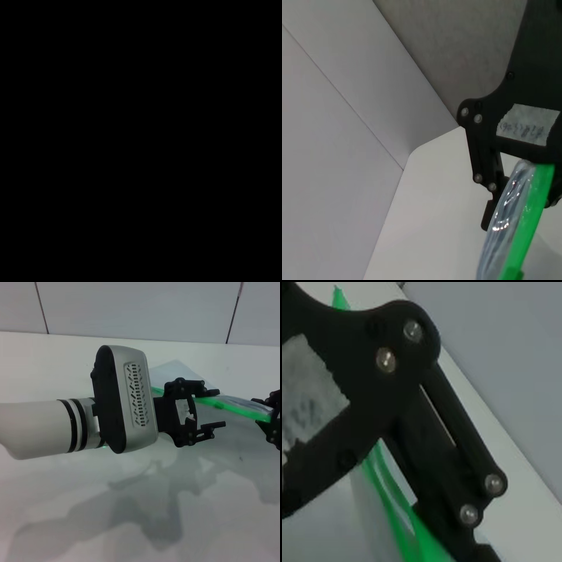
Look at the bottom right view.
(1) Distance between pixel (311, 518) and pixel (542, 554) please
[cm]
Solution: Around 15.4 cm.
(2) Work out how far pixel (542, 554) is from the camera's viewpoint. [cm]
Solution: Roughly 50.8 cm from the viewpoint.
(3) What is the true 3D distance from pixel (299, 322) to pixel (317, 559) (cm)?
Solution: Best guess: 25.5 cm.
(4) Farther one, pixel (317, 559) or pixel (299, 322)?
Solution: My answer is pixel (317, 559).
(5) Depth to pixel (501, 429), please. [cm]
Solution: Roughly 57.3 cm.
